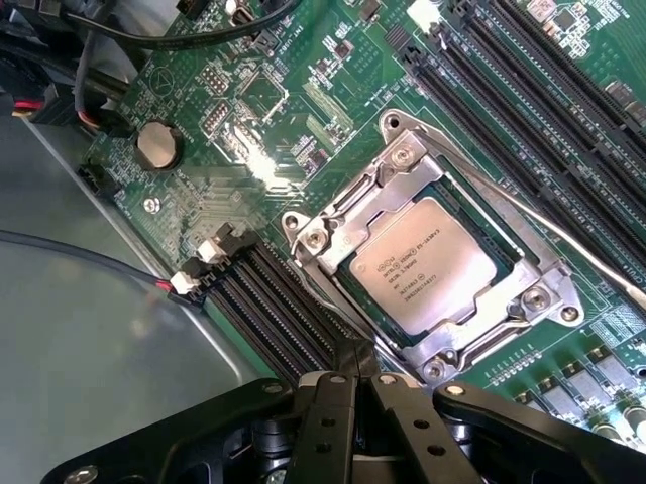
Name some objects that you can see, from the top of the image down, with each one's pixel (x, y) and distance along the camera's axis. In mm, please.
1. black cable: [205, 39]; 138 mm
2. black cable: [89, 52]; 151 mm
3. black cable: [114, 89]; 188 mm
4. green motherboard: [266, 132]; 163 mm
5. silver CPU processor: [434, 280]; 147 mm

